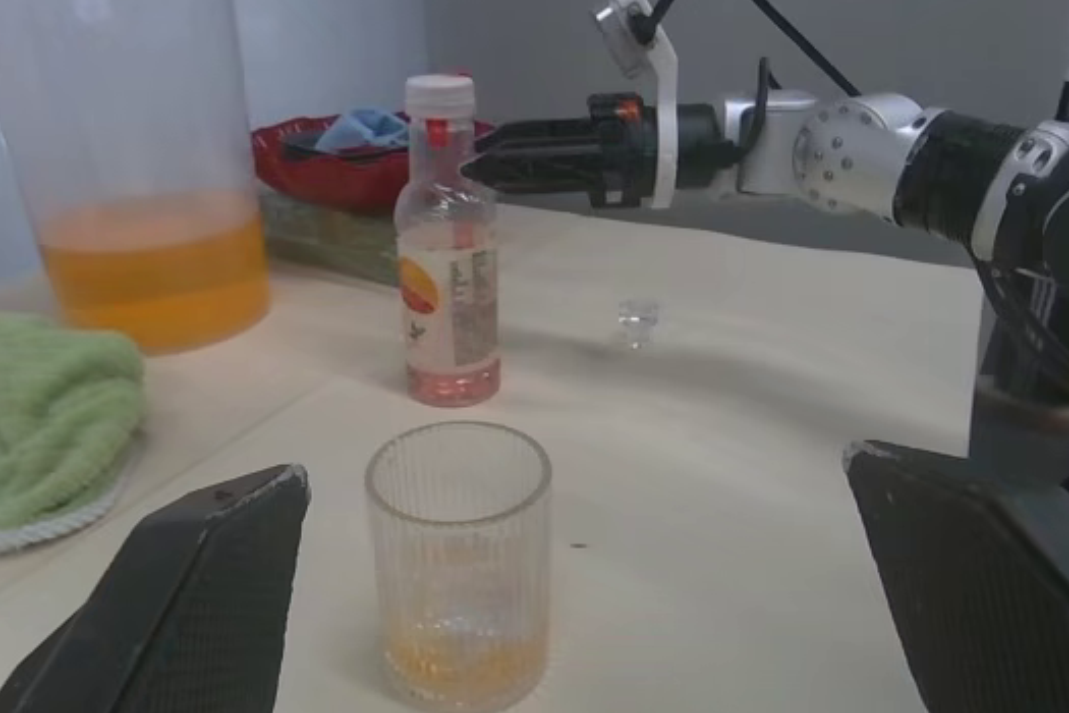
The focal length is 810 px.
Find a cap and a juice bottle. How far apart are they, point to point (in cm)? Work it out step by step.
Cap: pixel (434, 96), depth ~ 44.0 cm
Juice bottle: pixel (444, 208), depth ~ 46.1 cm
Gap in the image plane ~ 5.6 cm
Depth gap = 46.1 - 44.0 = 2.1 cm
Distance = sqrt(gap in the image plane**2 + depth gap**2) = sqrt(5.6**2 + 2.1**2) = 6.0 cm
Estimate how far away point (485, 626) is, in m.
0.293
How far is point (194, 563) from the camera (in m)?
0.069
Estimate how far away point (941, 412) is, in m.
0.491
